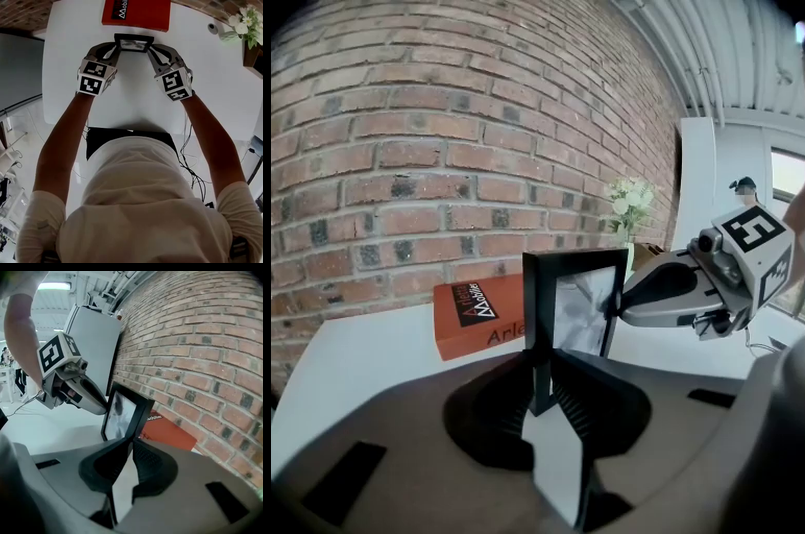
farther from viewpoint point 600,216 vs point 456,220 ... point 600,216
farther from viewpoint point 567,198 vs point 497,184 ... point 567,198
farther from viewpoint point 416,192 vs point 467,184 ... point 467,184
